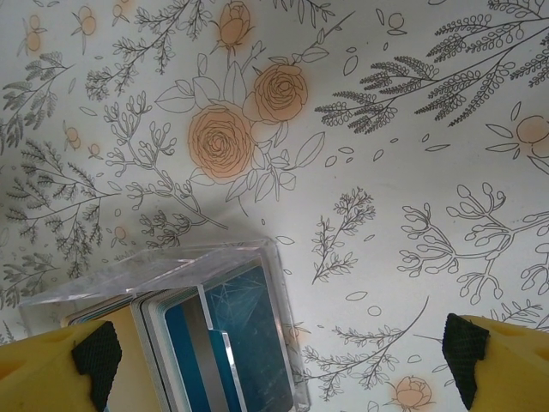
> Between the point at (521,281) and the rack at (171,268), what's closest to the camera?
the point at (521,281)
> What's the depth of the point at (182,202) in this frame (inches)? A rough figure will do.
~8 inches
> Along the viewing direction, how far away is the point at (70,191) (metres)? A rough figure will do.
~0.22 metres
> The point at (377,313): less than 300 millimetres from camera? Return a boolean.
true
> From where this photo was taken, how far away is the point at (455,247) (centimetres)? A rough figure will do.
~15 centimetres
